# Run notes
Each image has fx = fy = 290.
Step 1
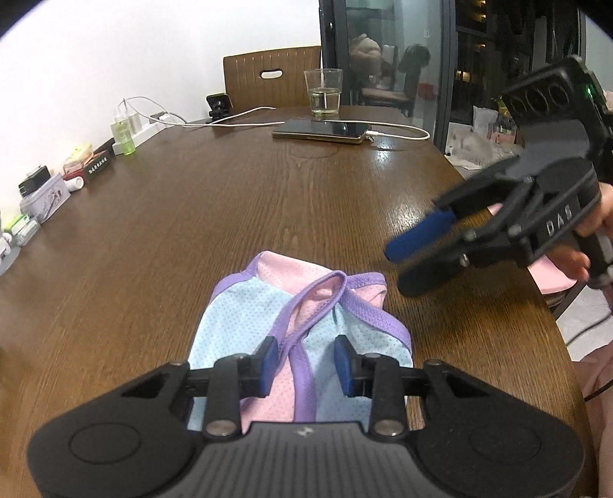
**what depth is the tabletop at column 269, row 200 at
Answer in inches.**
about 12.0 inches

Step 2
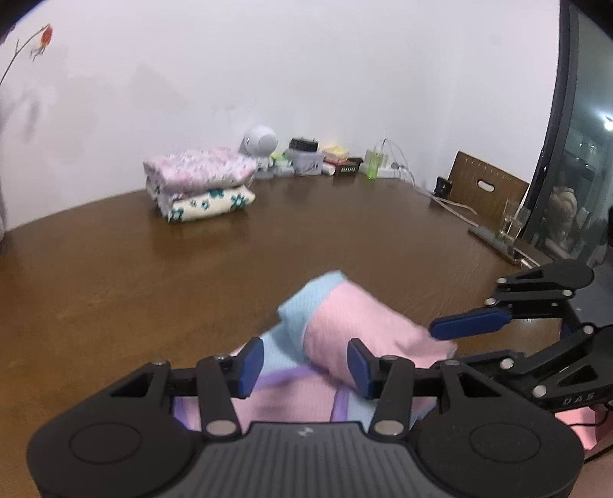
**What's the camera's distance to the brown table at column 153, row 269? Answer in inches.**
about 12.4 inches

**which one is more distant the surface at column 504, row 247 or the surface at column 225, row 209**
the surface at column 504, row 247

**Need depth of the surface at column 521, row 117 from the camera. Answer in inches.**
about 40.6 inches

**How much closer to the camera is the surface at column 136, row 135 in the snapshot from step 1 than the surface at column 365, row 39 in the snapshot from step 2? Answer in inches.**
5.5 inches

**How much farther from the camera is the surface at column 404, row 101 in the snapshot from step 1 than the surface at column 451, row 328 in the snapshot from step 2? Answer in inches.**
46.6 inches

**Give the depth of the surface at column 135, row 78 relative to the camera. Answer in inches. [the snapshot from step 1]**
about 24.9 inches

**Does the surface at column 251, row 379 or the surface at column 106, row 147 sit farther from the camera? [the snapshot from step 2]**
the surface at column 106, row 147

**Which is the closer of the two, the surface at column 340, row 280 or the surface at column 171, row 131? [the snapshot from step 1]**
the surface at column 340, row 280

